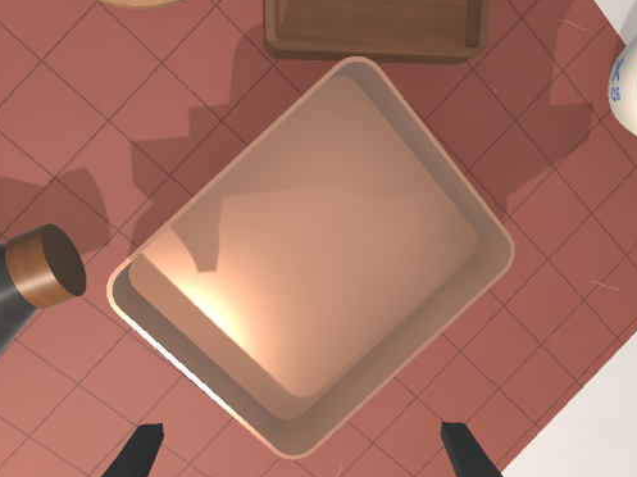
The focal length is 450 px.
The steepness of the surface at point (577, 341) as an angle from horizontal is 0 deg.
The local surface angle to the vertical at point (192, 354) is 0 deg.
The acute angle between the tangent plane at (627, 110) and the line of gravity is 20 deg.
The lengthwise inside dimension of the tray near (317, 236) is 139 mm.
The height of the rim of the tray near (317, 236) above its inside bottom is 29 mm.
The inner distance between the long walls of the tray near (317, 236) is 114 mm.
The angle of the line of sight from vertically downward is 14 deg.
